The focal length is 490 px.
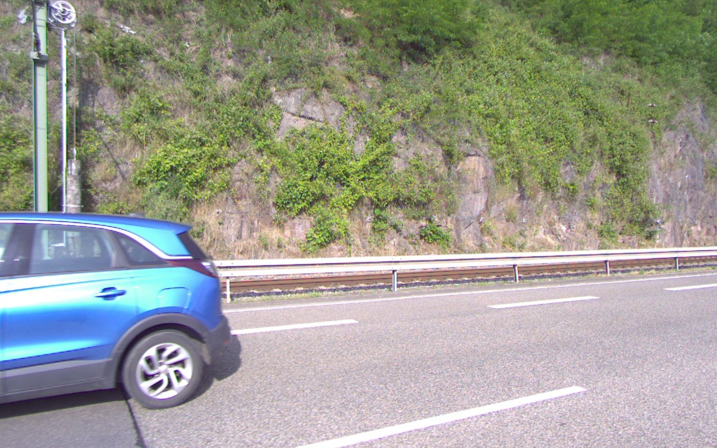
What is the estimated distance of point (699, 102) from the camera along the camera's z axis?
132ft

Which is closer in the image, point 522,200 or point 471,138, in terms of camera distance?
point 471,138

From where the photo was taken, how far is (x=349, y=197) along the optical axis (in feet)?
59.3

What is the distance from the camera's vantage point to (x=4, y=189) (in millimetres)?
12199

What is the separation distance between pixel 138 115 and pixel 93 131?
4.56ft

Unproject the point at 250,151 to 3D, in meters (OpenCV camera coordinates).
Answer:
(-3.70, -2.39, 16.33)

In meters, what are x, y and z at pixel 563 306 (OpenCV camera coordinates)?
(3.52, 1.37, 8.73)

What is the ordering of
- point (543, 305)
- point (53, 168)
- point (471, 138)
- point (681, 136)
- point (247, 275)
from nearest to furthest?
1. point (247, 275)
2. point (543, 305)
3. point (53, 168)
4. point (471, 138)
5. point (681, 136)

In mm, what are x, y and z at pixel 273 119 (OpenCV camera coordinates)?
(-3092, -3632, 17398)

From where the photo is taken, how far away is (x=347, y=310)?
7823mm

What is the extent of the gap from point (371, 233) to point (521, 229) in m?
8.67

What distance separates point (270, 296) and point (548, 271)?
1114cm

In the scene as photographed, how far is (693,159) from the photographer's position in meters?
34.9

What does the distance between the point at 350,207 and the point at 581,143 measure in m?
15.1

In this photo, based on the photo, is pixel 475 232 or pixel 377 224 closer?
pixel 377 224

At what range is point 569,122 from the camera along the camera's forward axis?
26.1 meters

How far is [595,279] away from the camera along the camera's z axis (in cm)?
1264

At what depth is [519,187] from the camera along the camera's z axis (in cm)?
2422

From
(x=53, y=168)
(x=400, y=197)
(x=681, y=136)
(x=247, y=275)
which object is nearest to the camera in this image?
(x=247, y=275)

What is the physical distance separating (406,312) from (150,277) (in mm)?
4899

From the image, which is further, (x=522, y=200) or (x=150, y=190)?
(x=522, y=200)

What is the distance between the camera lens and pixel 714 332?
6.95 meters

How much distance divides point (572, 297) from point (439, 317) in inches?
143
